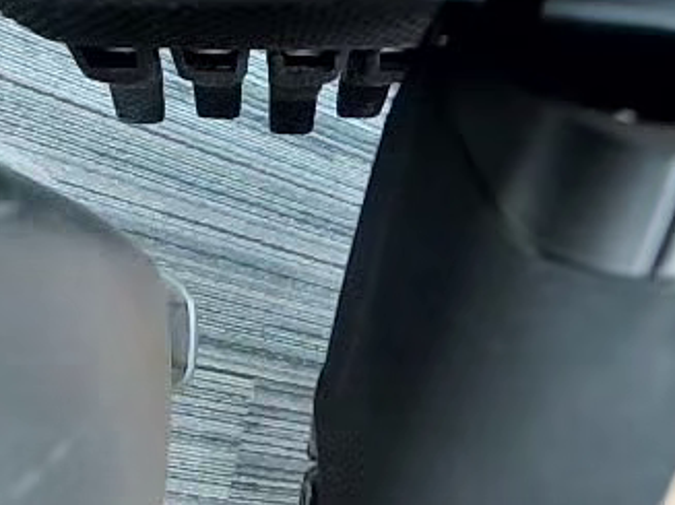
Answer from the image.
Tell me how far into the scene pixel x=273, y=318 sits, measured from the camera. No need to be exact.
Pixel x=273, y=318 sits about 22 inches away.
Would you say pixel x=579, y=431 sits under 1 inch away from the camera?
No
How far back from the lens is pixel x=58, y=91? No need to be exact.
I'd say 19 inches.
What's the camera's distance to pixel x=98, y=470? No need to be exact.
Maybe 4 inches.
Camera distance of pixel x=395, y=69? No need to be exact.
Looks like 4 inches.
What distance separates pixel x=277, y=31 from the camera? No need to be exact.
The camera is 3 inches from pixel x=277, y=31.
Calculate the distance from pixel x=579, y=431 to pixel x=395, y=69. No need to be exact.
approx 3 inches
